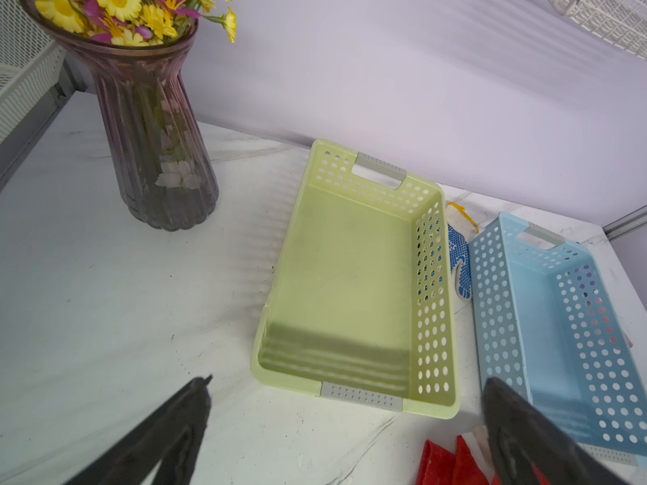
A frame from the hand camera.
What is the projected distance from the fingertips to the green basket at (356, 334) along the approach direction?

200 mm

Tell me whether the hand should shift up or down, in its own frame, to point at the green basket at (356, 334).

down

